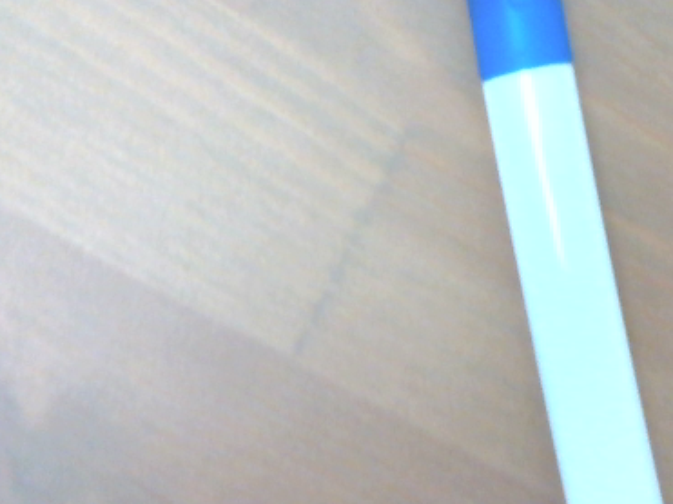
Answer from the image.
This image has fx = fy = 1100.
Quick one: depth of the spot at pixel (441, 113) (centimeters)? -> 18.2cm.
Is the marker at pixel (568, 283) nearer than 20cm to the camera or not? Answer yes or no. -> Yes.
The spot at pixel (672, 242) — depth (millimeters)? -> 184mm.
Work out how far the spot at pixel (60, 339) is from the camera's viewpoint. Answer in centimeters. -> 18.1cm.
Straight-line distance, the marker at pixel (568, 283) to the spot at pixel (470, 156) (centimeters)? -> 2.9cm.
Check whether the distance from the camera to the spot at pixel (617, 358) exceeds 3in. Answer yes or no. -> Yes.
